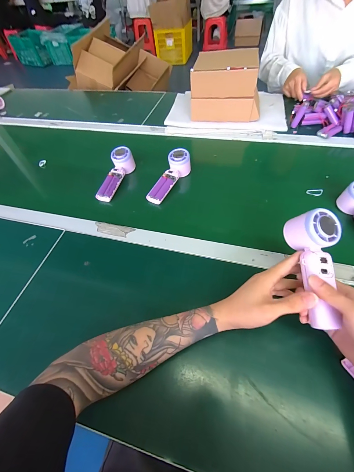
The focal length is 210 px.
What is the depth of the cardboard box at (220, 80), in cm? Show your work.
Endpoints: (224, 49), (224, 122)
Real span ≈ 23.9 cm
Span in pixels = 122 - 49 = 73 px
Distance = focal length · real span / span in pixels = 210 · 23.9 / 73 = 68.8 cm
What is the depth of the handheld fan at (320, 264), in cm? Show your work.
Endpoints: (305, 212), (340, 328)
Real span ≈ 17.6 cm
Span in pixels = √((340 - 305)² + (328 - 212)²) = 121 px
Distance = focal length · real span / span in pixels = 210 · 17.6 / 121 = 30.5 cm
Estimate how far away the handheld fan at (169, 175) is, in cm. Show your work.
Endpoints: (185, 149), (156, 204)
Real span ≈ 16.6 cm
Span in pixels = √((185 - 156)² + (204 - 149)²) = 62 px
Distance = focal length · real span / span in pixels = 210 · 16.6 / 62 = 56.2 cm
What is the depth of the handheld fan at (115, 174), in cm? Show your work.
Endpoints: (126, 146), (105, 202)
Real span ≈ 16.3 cm
Span in pixels = √((126 - 105)² + (202 - 146)²) = 60 px
Distance = focal length · real span / span in pixels = 210 · 16.3 / 60 = 57.0 cm
